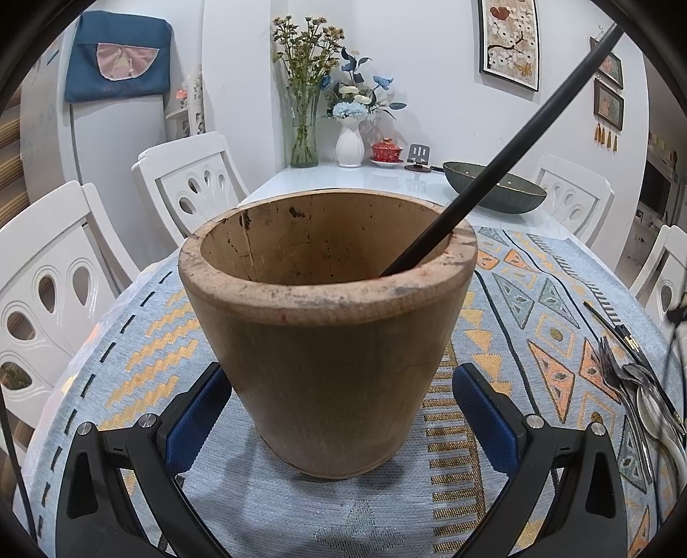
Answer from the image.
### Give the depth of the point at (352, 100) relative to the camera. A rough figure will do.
27 inches.

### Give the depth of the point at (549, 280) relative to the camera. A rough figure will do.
10 inches.

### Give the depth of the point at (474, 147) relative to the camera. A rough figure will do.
32 inches.

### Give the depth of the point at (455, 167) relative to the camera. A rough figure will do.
23 inches.

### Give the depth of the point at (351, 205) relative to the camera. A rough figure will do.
5 inches.

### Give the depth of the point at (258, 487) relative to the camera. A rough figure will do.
4 inches.

